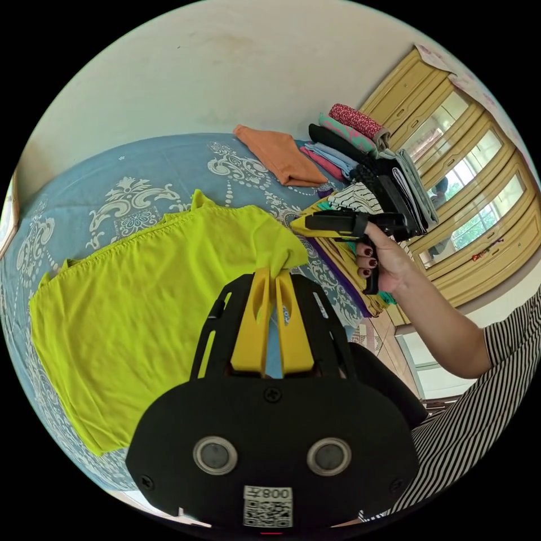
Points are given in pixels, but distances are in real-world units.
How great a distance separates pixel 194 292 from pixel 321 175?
33.13 inches

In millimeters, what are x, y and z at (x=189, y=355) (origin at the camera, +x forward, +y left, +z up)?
(254, 153, -150)

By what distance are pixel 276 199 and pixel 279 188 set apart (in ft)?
0.29

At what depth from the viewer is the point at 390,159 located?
545 millimetres

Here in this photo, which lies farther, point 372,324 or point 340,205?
point 372,324

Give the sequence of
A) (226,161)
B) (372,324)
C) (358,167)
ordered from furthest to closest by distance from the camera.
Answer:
(372,324) → (358,167) → (226,161)

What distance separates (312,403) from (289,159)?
2.766ft

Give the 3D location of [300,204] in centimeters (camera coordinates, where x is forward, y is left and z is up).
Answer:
(61.1, -12.2, 29.3)

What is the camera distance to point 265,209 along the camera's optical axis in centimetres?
51.7

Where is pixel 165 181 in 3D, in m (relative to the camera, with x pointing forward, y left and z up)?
(0.396, 0.342, 0.304)

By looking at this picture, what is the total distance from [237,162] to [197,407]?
30.26 inches

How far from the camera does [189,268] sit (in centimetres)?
32.1

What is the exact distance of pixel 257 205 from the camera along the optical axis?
511 mm

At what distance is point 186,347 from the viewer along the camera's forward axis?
0.26 meters

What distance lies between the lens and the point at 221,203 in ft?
1.48

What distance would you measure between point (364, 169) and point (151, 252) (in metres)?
1.07

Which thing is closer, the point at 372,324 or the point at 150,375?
the point at 150,375

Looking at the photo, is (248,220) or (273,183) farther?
(273,183)

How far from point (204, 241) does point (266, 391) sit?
0.36 m

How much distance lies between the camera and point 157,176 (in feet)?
1.27

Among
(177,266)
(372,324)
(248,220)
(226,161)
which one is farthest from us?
(372,324)

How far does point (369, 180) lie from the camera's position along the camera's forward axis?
694 mm

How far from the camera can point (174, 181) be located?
1.345 feet
